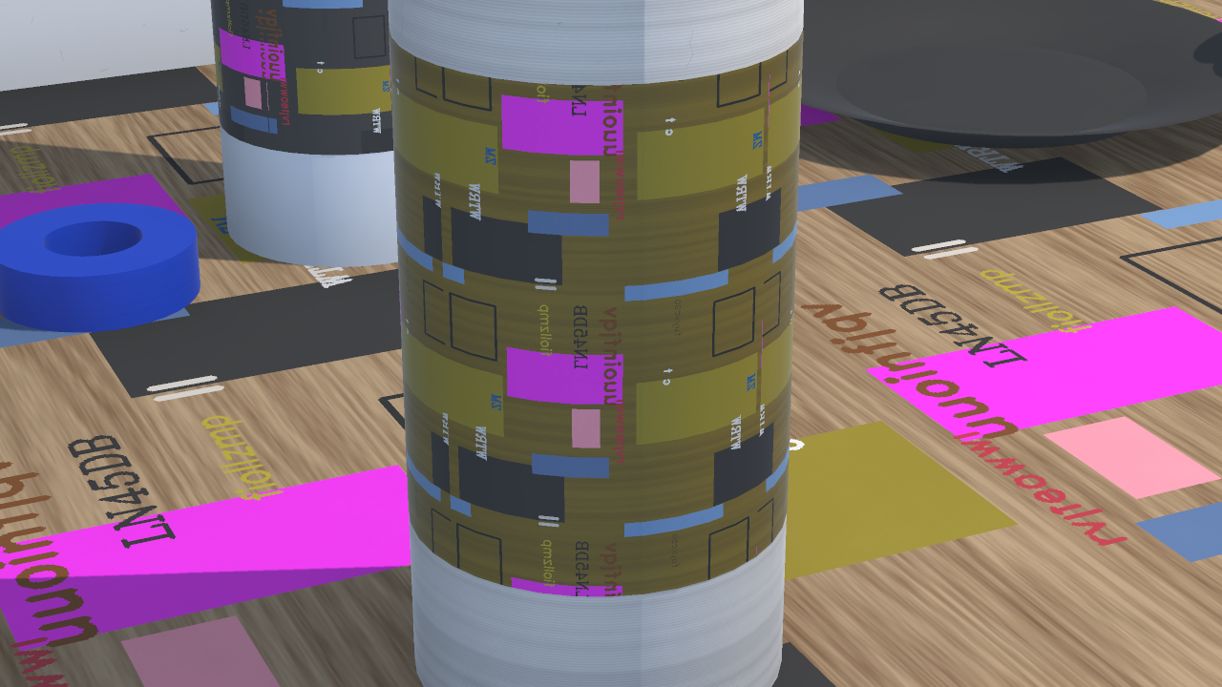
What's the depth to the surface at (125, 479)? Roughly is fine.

636 millimeters.

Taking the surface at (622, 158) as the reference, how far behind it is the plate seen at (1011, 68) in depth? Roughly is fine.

517 millimeters.

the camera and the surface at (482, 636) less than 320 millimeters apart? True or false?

False.

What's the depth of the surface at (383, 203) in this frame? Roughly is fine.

774 millimeters.

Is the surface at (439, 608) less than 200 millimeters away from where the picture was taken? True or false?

False.

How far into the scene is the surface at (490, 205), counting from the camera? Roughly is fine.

468 millimeters.

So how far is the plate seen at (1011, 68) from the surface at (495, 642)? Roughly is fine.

536 millimeters.

